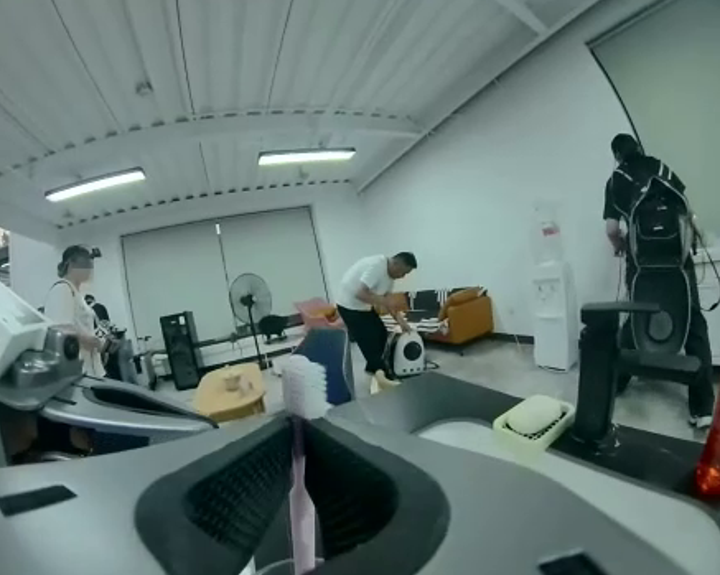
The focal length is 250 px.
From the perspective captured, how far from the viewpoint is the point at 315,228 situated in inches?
171.65

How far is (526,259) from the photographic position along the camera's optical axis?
245.8cm

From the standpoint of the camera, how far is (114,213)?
8.795ft

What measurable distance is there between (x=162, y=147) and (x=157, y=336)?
292.4cm

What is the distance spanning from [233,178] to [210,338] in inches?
102.26

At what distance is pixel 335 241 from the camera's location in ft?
14.81

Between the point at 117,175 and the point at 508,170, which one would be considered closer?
the point at 117,175

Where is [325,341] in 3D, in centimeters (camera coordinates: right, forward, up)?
(-16.1, 117.0, -26.1)

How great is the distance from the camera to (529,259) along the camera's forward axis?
2.43 metres

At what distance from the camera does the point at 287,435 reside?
94mm

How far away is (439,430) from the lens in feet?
1.33

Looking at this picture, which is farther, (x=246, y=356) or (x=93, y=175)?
(x=246, y=356)

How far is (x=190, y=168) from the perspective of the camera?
2.57m

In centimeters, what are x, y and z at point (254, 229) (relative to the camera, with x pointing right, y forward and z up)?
(-175.6, 390.3, 100.2)

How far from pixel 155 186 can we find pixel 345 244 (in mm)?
3269

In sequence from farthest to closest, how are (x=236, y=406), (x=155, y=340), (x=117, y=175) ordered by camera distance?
1. (x=155, y=340)
2. (x=117, y=175)
3. (x=236, y=406)

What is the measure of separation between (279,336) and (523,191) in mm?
3760
